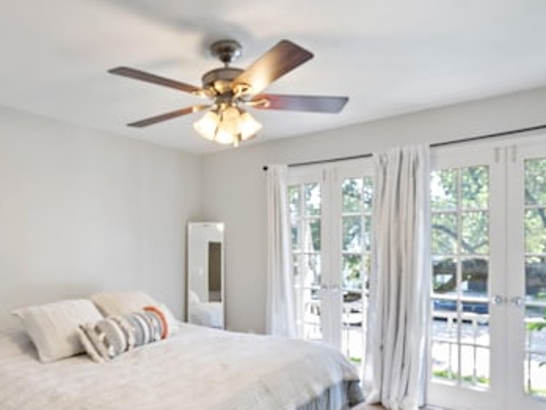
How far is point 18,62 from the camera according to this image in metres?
2.34

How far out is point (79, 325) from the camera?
8.44ft

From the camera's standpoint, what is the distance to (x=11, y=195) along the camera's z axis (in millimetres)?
2996

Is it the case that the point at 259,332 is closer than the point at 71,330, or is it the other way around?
the point at 71,330

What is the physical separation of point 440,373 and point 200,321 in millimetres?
2368

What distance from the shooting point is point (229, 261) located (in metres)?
4.60

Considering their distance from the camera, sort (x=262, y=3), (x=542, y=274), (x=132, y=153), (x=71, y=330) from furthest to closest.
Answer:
(x=132, y=153) > (x=542, y=274) > (x=71, y=330) > (x=262, y=3)

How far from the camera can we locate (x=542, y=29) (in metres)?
2.35

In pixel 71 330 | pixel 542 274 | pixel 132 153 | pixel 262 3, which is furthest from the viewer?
pixel 132 153

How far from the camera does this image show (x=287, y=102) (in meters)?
2.29

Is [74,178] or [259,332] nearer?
[74,178]

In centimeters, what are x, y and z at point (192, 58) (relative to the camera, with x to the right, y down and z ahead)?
(-48, -83, 240)

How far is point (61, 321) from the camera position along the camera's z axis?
8.40 ft

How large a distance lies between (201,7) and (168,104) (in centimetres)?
133

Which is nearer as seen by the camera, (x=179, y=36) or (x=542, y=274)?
(x=179, y=36)

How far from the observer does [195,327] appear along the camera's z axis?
334 centimetres

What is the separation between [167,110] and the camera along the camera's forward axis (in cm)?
328

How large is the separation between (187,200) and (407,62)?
2.80 metres

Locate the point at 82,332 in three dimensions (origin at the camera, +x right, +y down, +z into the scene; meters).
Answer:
(-1.25, 0.83, 2.51)

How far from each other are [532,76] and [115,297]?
3375 mm

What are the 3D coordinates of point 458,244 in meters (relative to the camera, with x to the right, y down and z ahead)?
(1.45, 0.33, 3.45)

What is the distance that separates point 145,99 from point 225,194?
1.82 m

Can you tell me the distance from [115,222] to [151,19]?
7.54 ft
